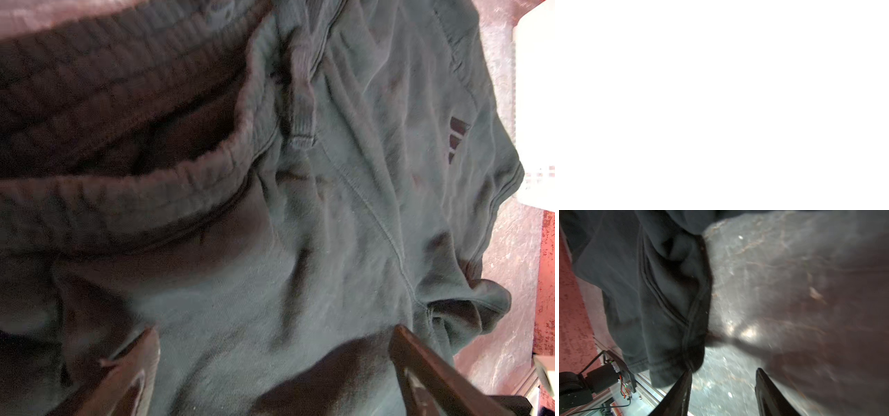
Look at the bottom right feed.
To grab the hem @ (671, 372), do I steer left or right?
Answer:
left
